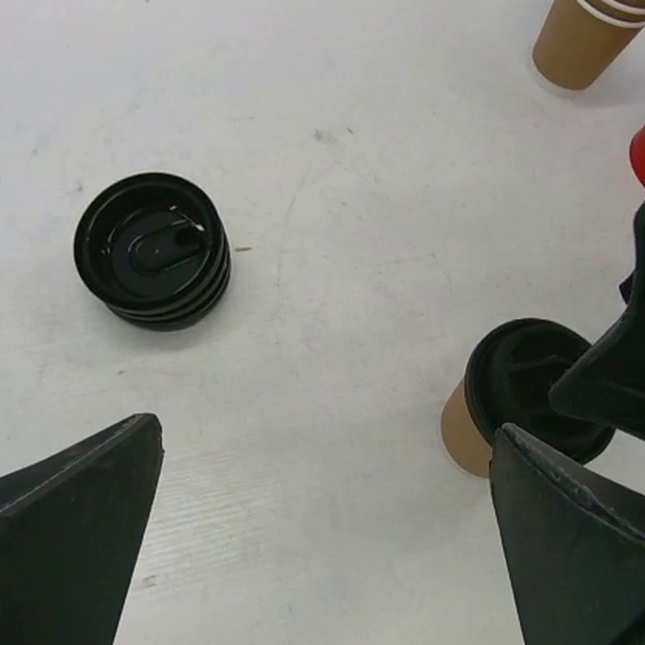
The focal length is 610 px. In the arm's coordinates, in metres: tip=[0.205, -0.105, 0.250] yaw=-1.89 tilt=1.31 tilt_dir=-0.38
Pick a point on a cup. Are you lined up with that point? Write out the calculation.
Cup: pixel (511, 406)
Going straight down, the gripper lands at: (256, 550)
Offset right in the picture ≈ 0.120 m
Offset up in the picture ≈ 0.064 m
Picture right, in the arm's axes = (cos(yaw), sin(yaw)) = (cos(-1.89), sin(-1.89)) = (-0.314, -0.949)
Picture up, in the arm's axes = (-sin(yaw), cos(yaw)) = (0.949, -0.314)
Move = offset right × picture right + offset up × picture up = 0.120 × (-0.314, -0.949) + 0.064 × (0.949, -0.314) = (0.023, -0.134) m
New position = tip + move = (0.205, -0.105) + (0.023, -0.134) = (0.228, -0.239) m
Distance to move = √(0.023² + (-0.134)²) = 0.136 m
Lined up (within 0.02 m)? 0.136 ≥ 0.02, so no
